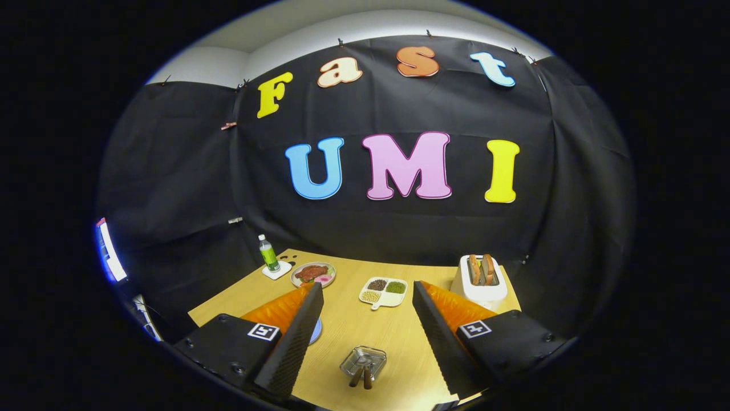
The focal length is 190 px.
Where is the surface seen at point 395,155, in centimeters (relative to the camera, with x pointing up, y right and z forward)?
(26.4, 10.2, 71.2)

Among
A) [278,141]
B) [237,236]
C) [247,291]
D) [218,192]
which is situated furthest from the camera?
[237,236]

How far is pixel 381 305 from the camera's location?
0.541m

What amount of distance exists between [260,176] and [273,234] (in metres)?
0.425

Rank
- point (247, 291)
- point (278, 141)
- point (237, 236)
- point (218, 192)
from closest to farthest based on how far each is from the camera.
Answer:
1. point (247, 291)
2. point (278, 141)
3. point (218, 192)
4. point (237, 236)

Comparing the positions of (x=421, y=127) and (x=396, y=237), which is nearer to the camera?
(x=421, y=127)

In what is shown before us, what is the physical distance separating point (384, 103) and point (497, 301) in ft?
2.795

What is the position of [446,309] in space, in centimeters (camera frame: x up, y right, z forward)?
(-7.1, 4.9, 9.8)

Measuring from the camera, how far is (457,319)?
0.275 ft

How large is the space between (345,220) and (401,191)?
12.02 inches

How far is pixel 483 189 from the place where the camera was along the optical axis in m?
0.660

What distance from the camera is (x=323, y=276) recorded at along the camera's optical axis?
2.413ft

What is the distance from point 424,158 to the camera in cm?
68.6

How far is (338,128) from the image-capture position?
73.6 centimetres

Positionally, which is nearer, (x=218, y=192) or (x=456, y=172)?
(x=456, y=172)

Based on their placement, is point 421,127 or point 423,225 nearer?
point 421,127

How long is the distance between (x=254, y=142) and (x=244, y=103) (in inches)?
15.73

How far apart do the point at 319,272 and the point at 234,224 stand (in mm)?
780

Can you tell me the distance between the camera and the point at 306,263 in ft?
2.671

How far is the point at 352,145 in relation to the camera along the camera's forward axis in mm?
745

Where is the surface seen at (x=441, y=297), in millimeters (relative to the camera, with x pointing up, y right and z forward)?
(-69, 51, 114)

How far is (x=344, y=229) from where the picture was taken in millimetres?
895

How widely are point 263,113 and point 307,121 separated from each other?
36.4 cm
